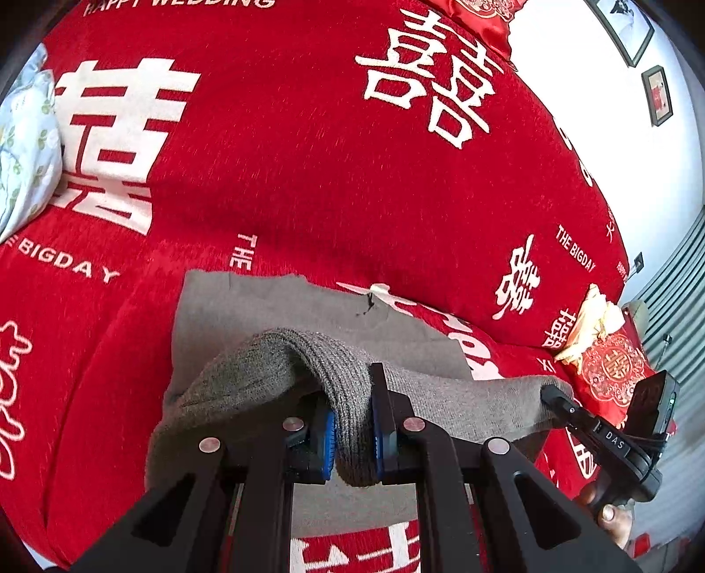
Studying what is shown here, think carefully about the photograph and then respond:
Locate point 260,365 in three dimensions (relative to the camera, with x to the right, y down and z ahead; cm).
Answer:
(-4.2, 3.6, 11.6)

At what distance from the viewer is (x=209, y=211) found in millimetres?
350

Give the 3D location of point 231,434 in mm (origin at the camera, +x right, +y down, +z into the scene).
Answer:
(-58, 69, 106)

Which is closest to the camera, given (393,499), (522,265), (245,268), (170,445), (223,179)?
(170,445)

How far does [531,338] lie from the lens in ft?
2.164

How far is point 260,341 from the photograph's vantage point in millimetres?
116

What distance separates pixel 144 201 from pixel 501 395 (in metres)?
0.551

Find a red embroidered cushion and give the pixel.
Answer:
(613, 370)

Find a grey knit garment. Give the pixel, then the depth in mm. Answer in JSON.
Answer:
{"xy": [282, 308], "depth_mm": 339}

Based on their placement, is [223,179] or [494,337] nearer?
[223,179]

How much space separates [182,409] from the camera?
105mm

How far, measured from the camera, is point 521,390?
211 mm

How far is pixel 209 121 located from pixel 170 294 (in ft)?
0.827

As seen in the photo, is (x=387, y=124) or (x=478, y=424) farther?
(x=387, y=124)

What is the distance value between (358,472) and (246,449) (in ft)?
0.136

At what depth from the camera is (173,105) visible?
0.897 feet

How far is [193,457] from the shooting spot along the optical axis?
5.8 cm

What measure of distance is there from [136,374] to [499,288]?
62.6 cm

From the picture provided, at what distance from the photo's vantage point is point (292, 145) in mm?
334
